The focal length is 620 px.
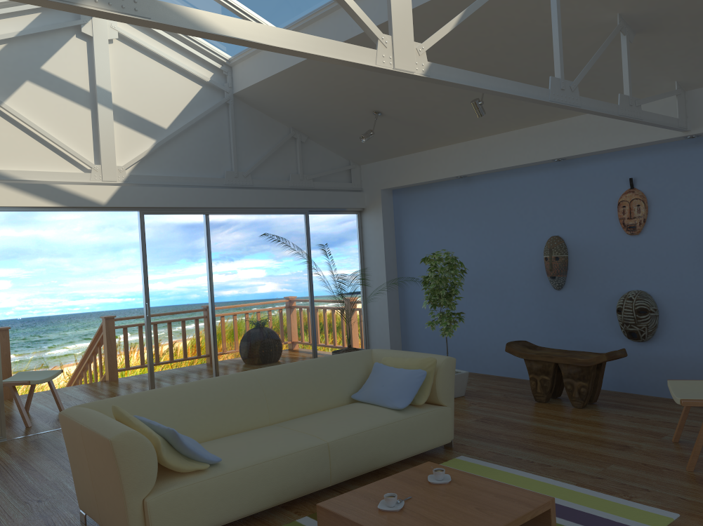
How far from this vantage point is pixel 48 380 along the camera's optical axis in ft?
19.9

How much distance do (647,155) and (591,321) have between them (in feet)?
5.24

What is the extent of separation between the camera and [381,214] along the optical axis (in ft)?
25.4

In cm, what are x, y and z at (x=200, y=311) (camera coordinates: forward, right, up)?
(652, -158, -50)

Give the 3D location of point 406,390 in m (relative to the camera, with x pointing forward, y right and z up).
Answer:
(4.18, 0.37, -0.86)

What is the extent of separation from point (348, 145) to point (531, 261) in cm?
258

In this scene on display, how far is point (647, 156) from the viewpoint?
5.43 m

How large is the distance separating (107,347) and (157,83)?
344cm

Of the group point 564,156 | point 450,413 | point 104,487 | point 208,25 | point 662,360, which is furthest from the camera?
point 564,156

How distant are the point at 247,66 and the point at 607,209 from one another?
389 cm

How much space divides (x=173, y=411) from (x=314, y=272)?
3304 millimetres

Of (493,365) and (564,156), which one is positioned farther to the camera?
(493,365)

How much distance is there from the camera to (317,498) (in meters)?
3.63

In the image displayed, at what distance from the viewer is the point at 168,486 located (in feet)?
9.94

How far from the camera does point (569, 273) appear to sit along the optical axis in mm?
6048

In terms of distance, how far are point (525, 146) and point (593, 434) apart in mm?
2874

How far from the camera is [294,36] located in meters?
2.51

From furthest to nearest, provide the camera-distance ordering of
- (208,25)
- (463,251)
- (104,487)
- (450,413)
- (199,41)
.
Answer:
(463,251)
(199,41)
(450,413)
(104,487)
(208,25)

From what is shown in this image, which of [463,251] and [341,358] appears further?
[463,251]

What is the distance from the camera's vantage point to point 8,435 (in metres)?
5.48

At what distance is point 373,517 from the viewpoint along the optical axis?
2813mm

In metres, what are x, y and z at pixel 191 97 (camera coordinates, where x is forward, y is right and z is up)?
(6.56, -1.69, 1.75)

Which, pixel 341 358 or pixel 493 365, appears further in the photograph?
pixel 493 365
